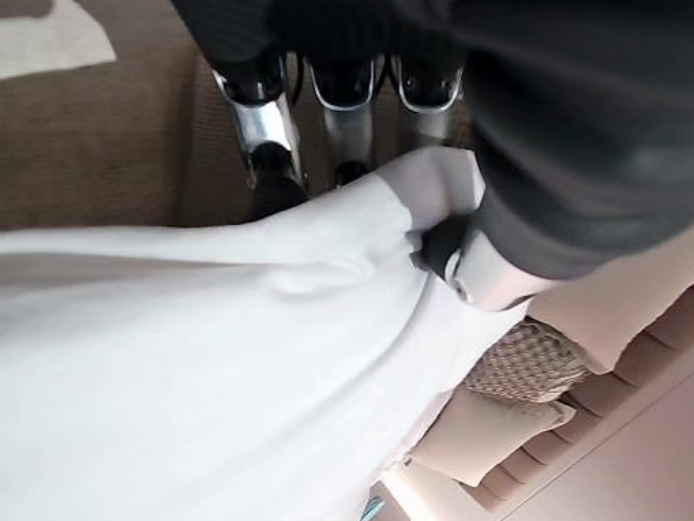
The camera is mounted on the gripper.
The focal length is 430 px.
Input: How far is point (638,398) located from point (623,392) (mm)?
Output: 40
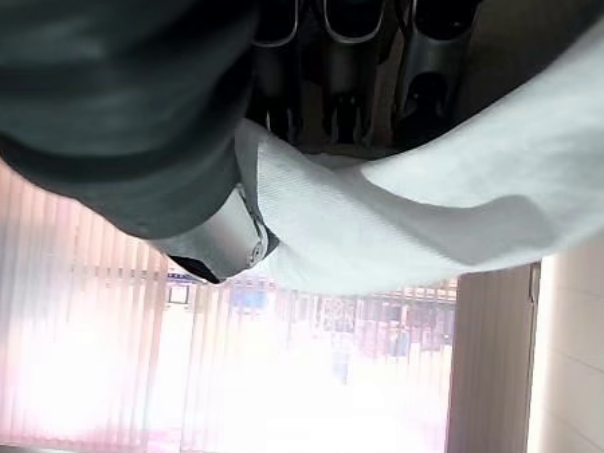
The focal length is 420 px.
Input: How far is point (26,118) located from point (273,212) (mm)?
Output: 53
